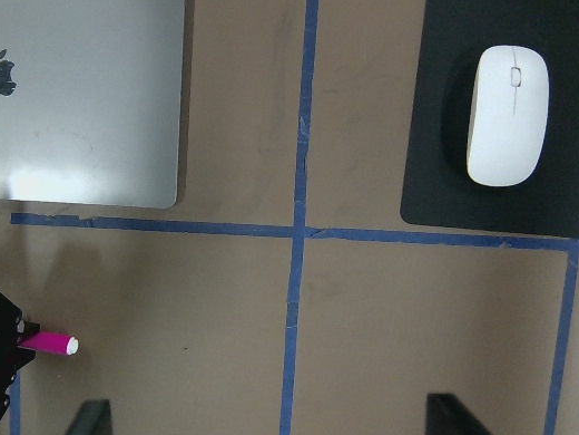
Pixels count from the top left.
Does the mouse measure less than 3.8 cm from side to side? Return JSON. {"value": false}
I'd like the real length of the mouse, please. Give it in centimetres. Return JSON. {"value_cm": 11.1}
